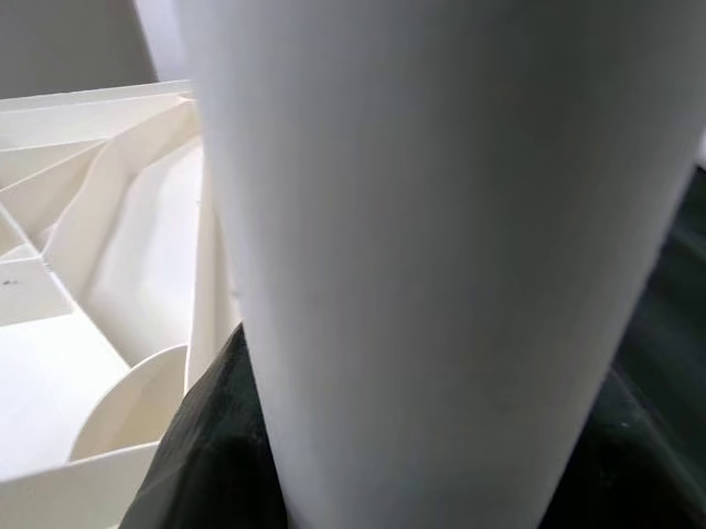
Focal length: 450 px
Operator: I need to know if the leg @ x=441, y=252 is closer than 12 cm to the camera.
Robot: yes
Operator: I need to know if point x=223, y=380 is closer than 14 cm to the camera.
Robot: yes
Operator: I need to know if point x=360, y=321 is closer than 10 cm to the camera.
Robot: yes
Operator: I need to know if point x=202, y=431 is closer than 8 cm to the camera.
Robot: yes
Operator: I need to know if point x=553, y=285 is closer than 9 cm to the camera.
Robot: yes
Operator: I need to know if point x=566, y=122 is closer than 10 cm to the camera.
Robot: yes
